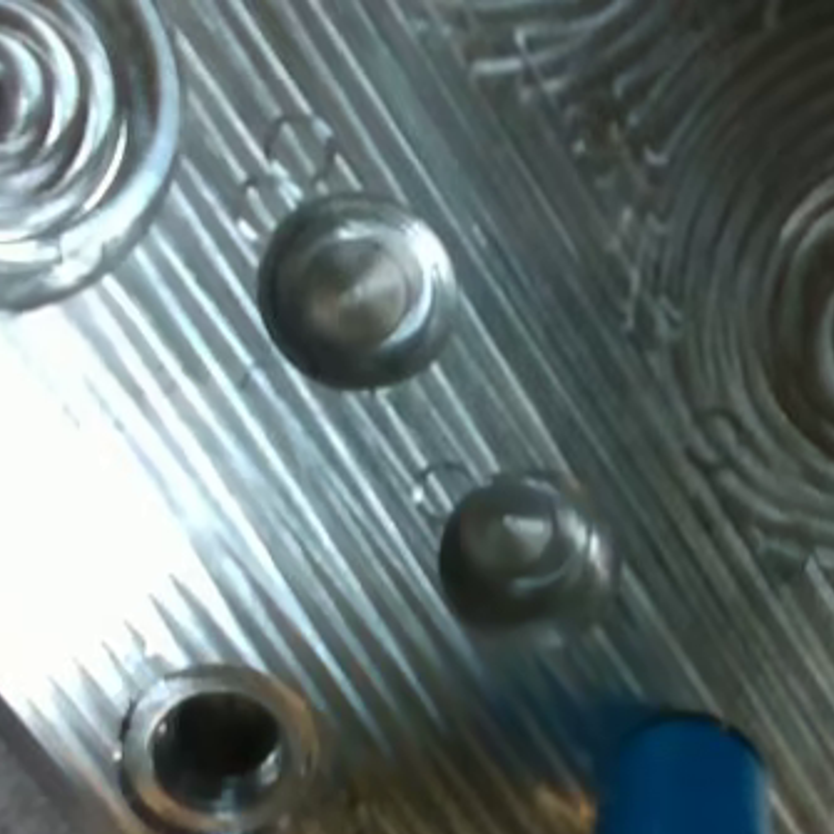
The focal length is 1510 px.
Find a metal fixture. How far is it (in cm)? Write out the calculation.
Location: (357, 275)
Endpoints: (260, 291), (456, 291)
Size in the image = 456 - 260 = 196 px
True size ≈ 1.8 cm
Distance = focal length * true size / size in the image = 1510 * 1.8 / 196 = 13.9 cm
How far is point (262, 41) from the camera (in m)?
0.14
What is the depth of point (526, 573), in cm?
15.2
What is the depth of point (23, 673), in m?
0.14
